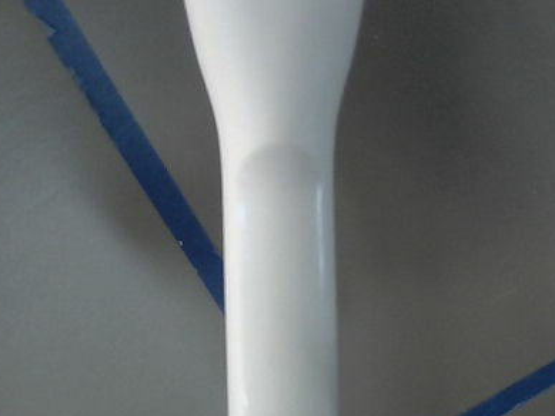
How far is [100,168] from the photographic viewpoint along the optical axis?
8.04 inches

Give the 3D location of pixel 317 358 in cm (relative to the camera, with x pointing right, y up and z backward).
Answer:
(0.8, -3.0, -12.9)

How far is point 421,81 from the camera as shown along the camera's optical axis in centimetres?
21.6

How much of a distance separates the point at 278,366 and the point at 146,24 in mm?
118

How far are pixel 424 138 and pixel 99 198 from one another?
10.7cm

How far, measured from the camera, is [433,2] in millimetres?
211

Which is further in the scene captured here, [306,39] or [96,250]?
[96,250]

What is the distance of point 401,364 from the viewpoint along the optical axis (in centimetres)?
23.8

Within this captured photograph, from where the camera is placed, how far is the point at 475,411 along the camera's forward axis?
24.7cm

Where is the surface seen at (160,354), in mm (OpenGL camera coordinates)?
(-40, -50, -222)

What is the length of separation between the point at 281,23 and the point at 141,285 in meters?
0.118

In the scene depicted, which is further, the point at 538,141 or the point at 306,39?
the point at 538,141

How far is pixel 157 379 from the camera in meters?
0.224

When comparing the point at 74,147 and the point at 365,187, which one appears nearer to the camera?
the point at 74,147

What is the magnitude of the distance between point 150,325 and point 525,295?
133 mm

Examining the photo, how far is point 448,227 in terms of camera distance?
22.9 cm

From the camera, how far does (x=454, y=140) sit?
223 millimetres

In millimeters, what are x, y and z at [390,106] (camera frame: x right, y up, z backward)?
(36, 33, -217)

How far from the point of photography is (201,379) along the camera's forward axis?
22.7 cm

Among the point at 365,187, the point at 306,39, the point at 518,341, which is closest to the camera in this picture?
the point at 306,39

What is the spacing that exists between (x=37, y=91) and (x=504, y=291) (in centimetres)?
17.0

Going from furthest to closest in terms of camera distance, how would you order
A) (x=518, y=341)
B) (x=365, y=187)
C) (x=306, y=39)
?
(x=518, y=341), (x=365, y=187), (x=306, y=39)

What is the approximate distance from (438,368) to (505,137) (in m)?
0.085
